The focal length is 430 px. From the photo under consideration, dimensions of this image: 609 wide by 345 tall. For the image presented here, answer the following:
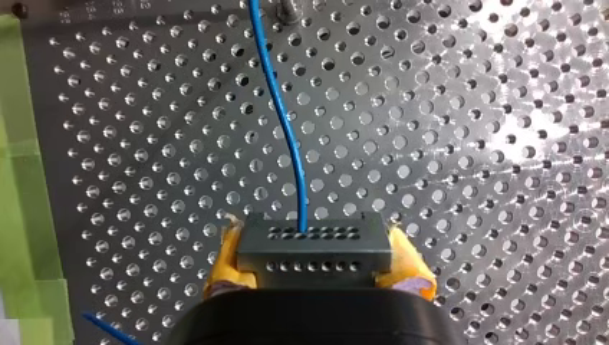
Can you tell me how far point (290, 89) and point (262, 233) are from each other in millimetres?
196

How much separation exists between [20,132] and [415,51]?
28.7 cm

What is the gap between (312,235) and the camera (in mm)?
122

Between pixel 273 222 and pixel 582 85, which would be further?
pixel 582 85

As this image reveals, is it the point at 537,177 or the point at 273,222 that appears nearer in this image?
the point at 273,222

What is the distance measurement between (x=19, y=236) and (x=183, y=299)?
0.130m

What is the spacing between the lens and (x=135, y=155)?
0.308 m

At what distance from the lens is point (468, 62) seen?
0.941ft

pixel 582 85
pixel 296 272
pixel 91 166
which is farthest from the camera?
pixel 91 166

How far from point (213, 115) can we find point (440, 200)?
0.549 ft

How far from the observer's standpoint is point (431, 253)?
0.294 meters

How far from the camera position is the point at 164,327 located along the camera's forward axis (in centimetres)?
31.2

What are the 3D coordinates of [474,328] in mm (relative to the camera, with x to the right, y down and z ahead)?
(114, 98, 295)

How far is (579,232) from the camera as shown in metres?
0.286

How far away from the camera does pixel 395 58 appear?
0.953ft

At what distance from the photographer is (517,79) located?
0.934ft

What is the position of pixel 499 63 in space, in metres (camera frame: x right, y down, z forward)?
(0.127, -0.079, 0.285)

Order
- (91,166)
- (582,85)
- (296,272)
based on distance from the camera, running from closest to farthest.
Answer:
(296,272) → (582,85) → (91,166)

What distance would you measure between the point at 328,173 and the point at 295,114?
0.047 metres

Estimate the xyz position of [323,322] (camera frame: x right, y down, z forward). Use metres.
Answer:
(0.003, 0.025, 0.078)

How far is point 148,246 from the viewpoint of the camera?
31.0cm

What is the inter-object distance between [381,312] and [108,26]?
305 millimetres
